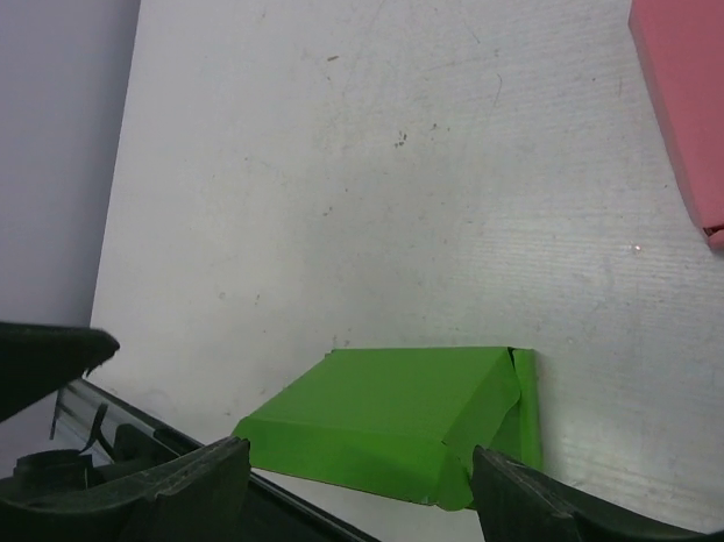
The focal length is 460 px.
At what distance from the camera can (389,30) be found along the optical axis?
32.8cm

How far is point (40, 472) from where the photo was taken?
346mm

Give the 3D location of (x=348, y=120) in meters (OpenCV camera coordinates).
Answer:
(-0.010, -0.114, 0.346)

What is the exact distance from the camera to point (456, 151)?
285 millimetres

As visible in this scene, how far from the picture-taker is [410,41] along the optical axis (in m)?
0.315

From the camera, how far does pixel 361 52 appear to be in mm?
343

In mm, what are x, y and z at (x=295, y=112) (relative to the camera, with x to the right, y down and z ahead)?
(-57, -134, 385)

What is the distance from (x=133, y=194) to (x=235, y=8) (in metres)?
0.255

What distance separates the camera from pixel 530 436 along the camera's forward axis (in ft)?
0.740

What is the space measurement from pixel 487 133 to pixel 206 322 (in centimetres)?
30.8

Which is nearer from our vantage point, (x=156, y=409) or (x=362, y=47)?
(x=362, y=47)

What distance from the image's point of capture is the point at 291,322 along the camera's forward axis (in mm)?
365

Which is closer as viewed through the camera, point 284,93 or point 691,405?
point 691,405

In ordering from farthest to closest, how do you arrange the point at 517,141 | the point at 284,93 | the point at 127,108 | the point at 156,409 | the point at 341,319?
the point at 127,108 → the point at 156,409 → the point at 284,93 → the point at 341,319 → the point at 517,141

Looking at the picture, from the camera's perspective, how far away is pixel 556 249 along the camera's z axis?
0.794 feet

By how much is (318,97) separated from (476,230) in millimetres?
184

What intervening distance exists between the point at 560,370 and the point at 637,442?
0.148 ft

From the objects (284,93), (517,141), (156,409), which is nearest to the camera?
(517,141)

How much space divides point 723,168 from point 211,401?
0.407 m

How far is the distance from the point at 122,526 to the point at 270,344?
0.309 meters

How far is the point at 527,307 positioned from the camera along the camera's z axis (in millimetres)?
249

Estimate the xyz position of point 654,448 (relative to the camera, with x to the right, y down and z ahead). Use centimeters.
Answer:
(13.3, 8.1, 20.7)

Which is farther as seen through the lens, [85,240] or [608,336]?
[85,240]
